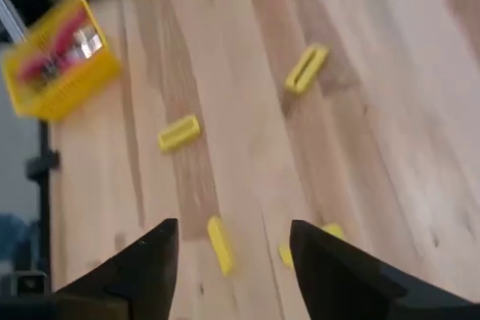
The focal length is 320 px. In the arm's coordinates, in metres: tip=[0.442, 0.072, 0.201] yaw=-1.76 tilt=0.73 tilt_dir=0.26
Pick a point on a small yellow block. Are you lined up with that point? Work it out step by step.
Small yellow block: at (304, 73)
Spot straight below the gripper: (297, 257)
Offset right in the image ~ 0.023 m
Offset up in the image ~ 0.187 m
Image right, in the arm's axes = (cos(yaw), sin(yaw)) = (cos(-1.76), sin(-1.76)) = (-0.188, -0.982)
Image up, in the arm's axes = (-sin(yaw), cos(yaw)) = (0.982, -0.188)
Move = offset right * image right + offset up * image up = 0.023 * (-0.188, -0.982) + 0.187 * (0.982, -0.188) = (0.179, -0.058) m
New position = tip + move = (0.442, 0.072) + (0.179, -0.058) = (0.621, 0.014) m
Length of the move = sqrt(0.179**2 + (-0.058)**2) = 0.188 m
Lined up (within 0.02 m)? 0.188 >= 0.02, so no
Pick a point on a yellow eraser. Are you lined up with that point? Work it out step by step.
Yellow eraser: at (181, 132)
Spot straight below the gripper: (297, 257)
Offset right in the image ~ -0.118 m
Offset up in the image ~ 0.142 m
Image right, in the arm's axes = (cos(yaw), sin(yaw)) = (cos(-1.76), sin(-1.76)) = (-0.188, -0.982)
Image up, in the arm's axes = (-sin(yaw), cos(yaw)) = (0.982, -0.188)
Move = offset right * image right + offset up * image up = -0.118 * (-0.188, -0.982) + 0.142 * (0.982, -0.188) = (0.162, 0.089) m
New position = tip + move = (0.442, 0.072) + (0.162, 0.089) = (0.604, 0.161) m
Length of the move = sqrt(0.162**2 + 0.089**2) = 0.185 m
Lined up (within 0.02 m)? 0.185 >= 0.02, so no
